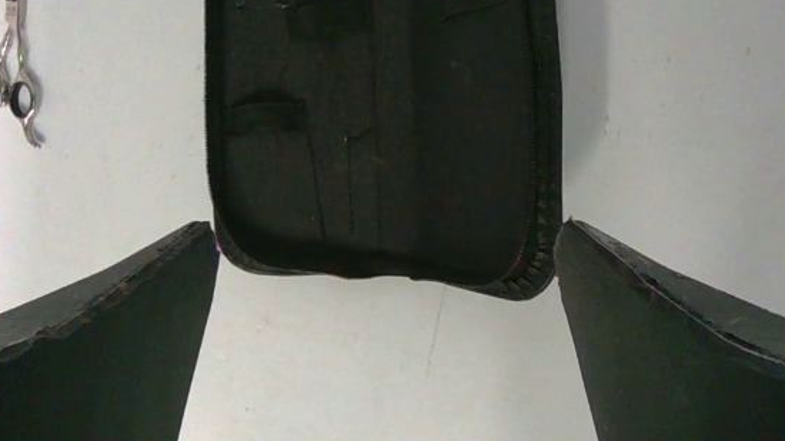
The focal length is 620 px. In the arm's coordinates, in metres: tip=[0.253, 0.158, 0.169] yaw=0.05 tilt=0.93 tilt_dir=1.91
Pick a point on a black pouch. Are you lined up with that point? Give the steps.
Black pouch: pixel (384, 126)
Going straight down, the gripper lands at: (489, 201)
Offset right in the picture ≈ -0.058 m
Offset up in the picture ≈ 0.035 m
Picture right, in the arm's axes = (cos(yaw), sin(yaw)) = (cos(0.05), sin(0.05)) = (0.999, 0.050)
Picture up, in the arm's axes = (-sin(yaw), cos(yaw)) = (-0.050, 0.999)
Move = offset right * picture right + offset up * picture up = -0.058 * (0.999, 0.050) + 0.035 * (-0.050, 0.999) = (-0.060, 0.032) m
New position = tip + move = (0.253, 0.158) + (-0.060, 0.032) = (0.193, 0.190) m
Length of the move = sqrt((-0.060)^2 + 0.032^2) = 0.068 m
Lined up (within 0.02 m)? 0.068 >= 0.02, so no
